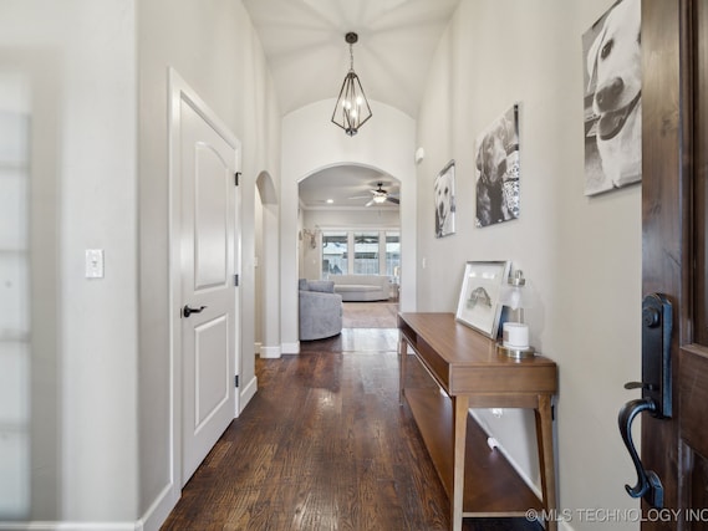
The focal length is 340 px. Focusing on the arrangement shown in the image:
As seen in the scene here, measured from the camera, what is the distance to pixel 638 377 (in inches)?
41.6

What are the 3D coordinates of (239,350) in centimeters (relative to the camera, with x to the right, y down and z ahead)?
(-90, 66, 268)

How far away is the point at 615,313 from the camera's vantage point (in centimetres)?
113

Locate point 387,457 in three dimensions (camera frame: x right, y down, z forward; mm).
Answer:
(205, 1170, 2086)

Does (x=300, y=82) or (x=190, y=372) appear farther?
(x=300, y=82)

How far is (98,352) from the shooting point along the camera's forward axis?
144 centimetres

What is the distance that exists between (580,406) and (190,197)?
6.85 ft

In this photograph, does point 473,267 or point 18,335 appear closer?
point 18,335

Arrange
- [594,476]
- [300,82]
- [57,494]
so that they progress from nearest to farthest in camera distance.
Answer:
[594,476] → [57,494] → [300,82]

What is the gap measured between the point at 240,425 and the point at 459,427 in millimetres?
1739

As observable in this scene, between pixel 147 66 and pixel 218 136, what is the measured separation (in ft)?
2.54

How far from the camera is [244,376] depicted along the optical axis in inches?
111

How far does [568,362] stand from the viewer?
136 cm

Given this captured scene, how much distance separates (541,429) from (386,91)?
3.92 metres

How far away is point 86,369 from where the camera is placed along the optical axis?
144 centimetres

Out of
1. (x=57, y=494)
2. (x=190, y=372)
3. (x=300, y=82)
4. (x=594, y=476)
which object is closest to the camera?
(x=594, y=476)

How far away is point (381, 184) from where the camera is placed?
7.34 m

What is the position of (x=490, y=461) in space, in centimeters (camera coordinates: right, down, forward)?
(74, 106, 184)

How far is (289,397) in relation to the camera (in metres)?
3.01

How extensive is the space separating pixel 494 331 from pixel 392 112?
3.59 meters

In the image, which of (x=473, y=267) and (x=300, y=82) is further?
(x=300, y=82)

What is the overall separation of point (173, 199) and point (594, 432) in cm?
207

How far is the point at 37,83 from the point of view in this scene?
1435mm
